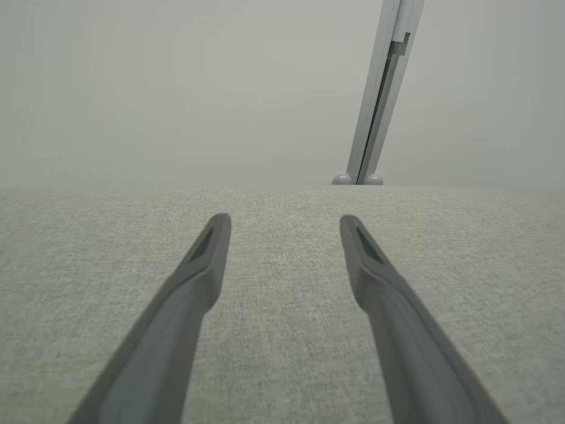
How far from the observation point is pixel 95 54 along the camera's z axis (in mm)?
418

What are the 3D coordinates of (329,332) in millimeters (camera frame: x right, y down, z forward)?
(21, 53, 126)

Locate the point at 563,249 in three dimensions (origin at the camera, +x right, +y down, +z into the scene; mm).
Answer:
(202, 27, 193)

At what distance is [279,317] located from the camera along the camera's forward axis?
0.432 feet

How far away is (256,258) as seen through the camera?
0.166 meters

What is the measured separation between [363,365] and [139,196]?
0.652 ft

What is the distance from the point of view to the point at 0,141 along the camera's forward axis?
0.465 metres

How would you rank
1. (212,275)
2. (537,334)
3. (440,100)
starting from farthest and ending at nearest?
(440,100)
(537,334)
(212,275)

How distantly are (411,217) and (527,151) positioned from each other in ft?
1.981

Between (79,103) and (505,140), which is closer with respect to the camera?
(79,103)

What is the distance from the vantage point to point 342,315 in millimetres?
134

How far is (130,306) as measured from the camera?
13.2cm

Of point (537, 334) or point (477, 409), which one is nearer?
point (477, 409)

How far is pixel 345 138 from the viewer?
539 mm

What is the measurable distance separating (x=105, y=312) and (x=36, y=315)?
1.12 inches

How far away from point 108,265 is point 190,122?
1.257ft

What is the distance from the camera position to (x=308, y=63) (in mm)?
460

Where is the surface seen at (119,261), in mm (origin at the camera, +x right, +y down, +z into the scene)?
(-87, 27, 159)

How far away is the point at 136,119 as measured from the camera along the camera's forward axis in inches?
18.68

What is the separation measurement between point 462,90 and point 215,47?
1.466 feet

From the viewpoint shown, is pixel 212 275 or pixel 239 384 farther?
pixel 239 384

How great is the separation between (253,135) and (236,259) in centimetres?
38.5

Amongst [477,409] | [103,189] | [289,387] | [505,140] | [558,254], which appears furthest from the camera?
[505,140]
